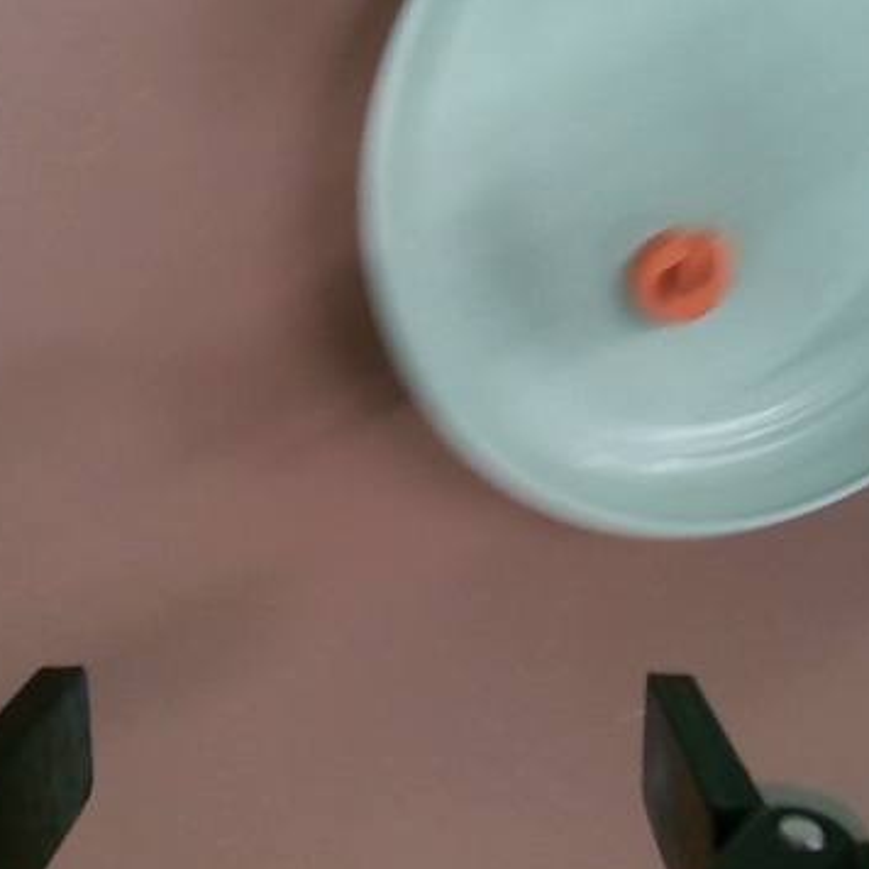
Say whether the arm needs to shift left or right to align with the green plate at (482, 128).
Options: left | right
right

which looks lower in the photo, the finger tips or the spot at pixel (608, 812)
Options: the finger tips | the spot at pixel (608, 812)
the spot at pixel (608, 812)

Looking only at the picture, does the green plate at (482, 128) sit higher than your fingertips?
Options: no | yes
yes

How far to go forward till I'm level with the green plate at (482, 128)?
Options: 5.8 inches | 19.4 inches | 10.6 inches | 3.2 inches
3.2 inches

